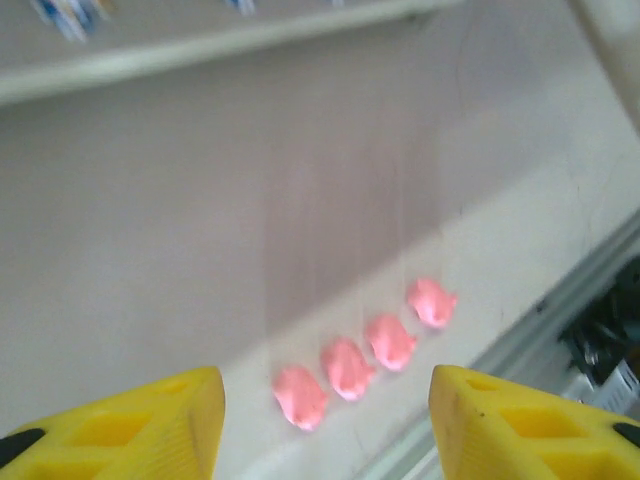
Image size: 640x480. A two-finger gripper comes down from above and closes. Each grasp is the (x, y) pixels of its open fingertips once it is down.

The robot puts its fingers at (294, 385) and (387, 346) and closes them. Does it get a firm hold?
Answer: No

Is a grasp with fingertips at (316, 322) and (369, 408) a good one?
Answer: Yes

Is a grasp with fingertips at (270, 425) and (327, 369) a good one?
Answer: No

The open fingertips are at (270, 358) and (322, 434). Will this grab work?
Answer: Yes

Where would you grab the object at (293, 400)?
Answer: [[273, 359], [324, 430]]

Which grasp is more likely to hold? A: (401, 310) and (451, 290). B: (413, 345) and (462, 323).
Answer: A

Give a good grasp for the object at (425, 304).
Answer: [[412, 326], [438, 281]]

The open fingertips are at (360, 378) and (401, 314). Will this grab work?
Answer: No

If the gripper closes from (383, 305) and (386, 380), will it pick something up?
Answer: Yes

